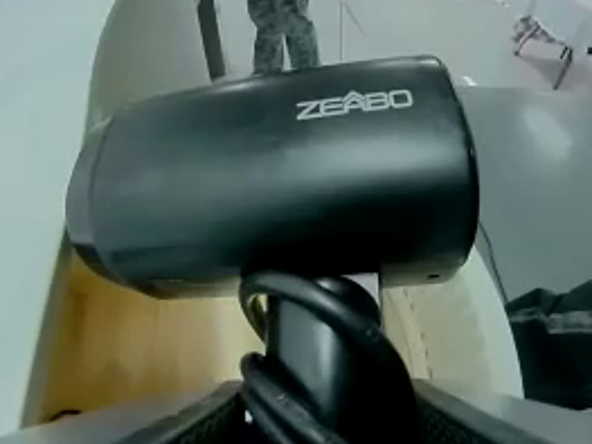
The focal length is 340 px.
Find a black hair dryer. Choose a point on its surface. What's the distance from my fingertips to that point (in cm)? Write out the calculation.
Where the fingertips would meet: at (343, 379), depth ≈ 11.0 cm
Black hair dryer: at (271, 181), depth ≈ 9.6 cm
Ahead = object depth - fingertip depth = 9.6 - 11.0 = -1.4 cm
Right of the fingertips ≈ -2.2 cm
Down from the fingertips ≈ -6.5 cm
Total distance = √(ahead² + right² + down²) = √((-1.4)² + (-2.2)² + (-6.5)²) = 7.0 cm
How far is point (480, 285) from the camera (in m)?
0.16
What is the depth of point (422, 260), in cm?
10.0
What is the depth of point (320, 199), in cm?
9.5
